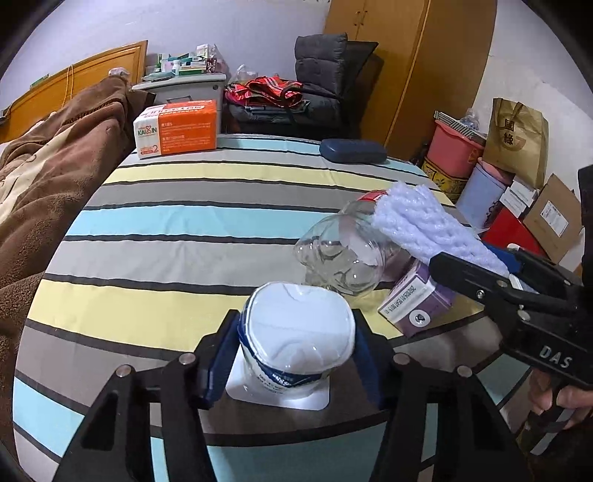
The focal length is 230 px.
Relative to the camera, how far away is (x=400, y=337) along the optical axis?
15.3 centimetres

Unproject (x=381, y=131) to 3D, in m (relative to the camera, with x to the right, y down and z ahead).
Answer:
(0.368, -0.517, 0.799)

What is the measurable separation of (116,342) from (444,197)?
0.510 meters

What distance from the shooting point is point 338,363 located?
8.0cm

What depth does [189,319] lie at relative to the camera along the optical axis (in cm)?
13.6

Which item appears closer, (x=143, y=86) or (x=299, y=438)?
(x=299, y=438)

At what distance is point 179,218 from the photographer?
19.7 cm

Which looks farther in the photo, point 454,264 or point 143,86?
point 143,86

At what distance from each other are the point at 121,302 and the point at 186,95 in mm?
914

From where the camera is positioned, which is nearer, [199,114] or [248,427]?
[248,427]

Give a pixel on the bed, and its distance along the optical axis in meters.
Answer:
[178, 237], 0.182 meters

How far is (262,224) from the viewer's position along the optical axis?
210mm

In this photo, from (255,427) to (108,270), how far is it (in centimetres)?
16.2

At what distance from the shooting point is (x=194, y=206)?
21.3cm

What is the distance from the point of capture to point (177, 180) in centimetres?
24.0

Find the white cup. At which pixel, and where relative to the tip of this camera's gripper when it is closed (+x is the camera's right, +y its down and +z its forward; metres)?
[297,334], offset (0.002, -0.005, -0.047)

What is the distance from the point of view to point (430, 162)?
84.9 cm

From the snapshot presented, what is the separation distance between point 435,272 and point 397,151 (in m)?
0.947

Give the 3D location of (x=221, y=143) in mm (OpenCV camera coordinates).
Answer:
(-118, -184, 329)
